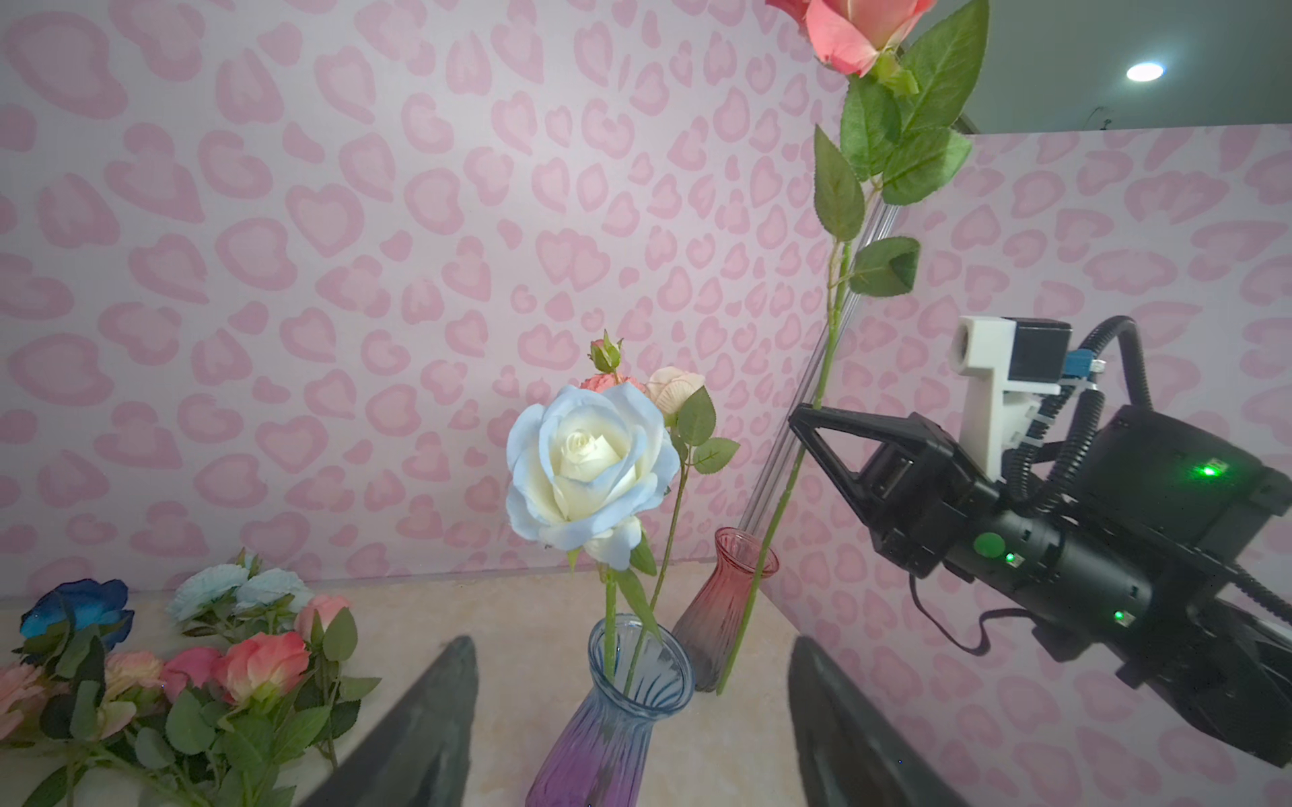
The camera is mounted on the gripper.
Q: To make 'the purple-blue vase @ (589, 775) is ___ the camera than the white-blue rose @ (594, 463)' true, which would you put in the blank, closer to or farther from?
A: farther from
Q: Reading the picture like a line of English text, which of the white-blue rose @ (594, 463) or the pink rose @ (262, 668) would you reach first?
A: the pink rose
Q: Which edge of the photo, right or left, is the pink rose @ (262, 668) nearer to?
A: left
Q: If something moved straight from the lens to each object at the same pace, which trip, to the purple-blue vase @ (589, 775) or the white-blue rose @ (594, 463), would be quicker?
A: the white-blue rose
